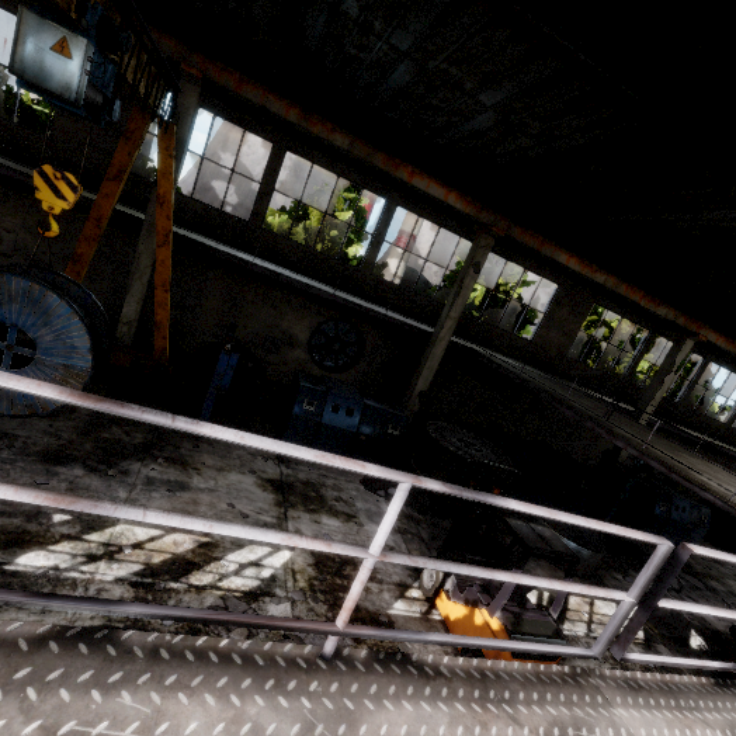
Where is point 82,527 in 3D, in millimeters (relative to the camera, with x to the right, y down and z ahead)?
(-4344, 2446, 6868)

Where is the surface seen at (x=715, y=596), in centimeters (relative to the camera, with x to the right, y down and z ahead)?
(1126, 739, 1377)

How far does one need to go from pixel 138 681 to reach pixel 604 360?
33.0 meters

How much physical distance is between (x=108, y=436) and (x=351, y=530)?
5.45 meters

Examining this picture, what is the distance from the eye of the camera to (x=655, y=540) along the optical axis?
5.09 ft

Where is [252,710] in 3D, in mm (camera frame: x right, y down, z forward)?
(-302, 898, 1138)

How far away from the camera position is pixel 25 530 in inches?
254

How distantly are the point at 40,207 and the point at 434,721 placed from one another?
56.1ft

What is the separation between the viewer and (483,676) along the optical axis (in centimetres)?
154

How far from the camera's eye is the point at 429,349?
15.2 m

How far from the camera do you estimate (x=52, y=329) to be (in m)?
6.41

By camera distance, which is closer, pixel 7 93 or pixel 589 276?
pixel 589 276

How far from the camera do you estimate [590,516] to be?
54.0ft

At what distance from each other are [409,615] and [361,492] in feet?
13.0

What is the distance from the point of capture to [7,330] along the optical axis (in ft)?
22.8

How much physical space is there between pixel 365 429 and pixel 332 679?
440 inches

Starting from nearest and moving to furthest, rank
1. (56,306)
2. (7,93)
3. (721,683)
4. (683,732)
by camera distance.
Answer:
(683,732) < (721,683) < (56,306) < (7,93)

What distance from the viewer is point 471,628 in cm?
691

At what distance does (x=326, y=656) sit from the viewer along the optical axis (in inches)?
53.5

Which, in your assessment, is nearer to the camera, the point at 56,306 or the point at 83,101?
the point at 83,101

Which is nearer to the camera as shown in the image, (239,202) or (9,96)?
(9,96)

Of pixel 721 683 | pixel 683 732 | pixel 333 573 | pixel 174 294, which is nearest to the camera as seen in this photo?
pixel 683 732

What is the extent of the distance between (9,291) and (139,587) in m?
4.35
